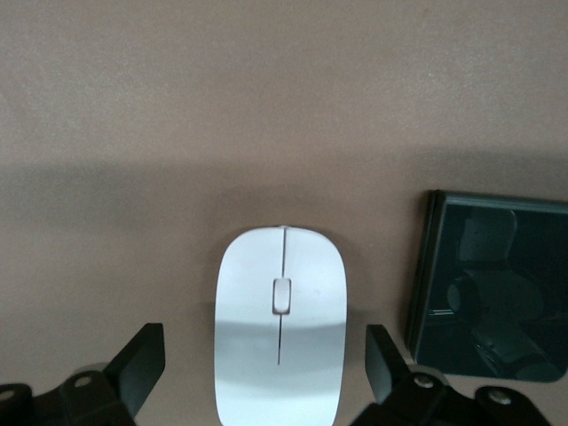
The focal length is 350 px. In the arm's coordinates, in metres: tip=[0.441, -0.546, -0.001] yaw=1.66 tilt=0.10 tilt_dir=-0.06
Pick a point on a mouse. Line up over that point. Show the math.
Mouse: pixel (280, 324)
Where the gripper would land: (265, 346)
Offset right in the picture ≈ 0.008 m
Offset up in the picture ≈ 0.020 m
Picture right, in the arm's axes = (cos(yaw), sin(yaw)) = (cos(1.66), sin(1.66)) = (-0.089, 0.996)
Picture up, in the arm's axes = (-sin(yaw), cos(yaw)) = (-0.996, -0.089)
Move = offset right * picture right + offset up * picture up = 0.008 * (-0.089, 0.996) + 0.020 * (-0.996, -0.089) = (-0.021, 0.006) m
New position = tip + move = (0.441, -0.546) + (-0.021, 0.006) = (0.420, -0.540) m
Length of the move = sqrt((-0.021)^2 + 0.006^2) = 0.022 m
Lined up before the move (within 0.02 m)? 0.022 >= 0.02, so no
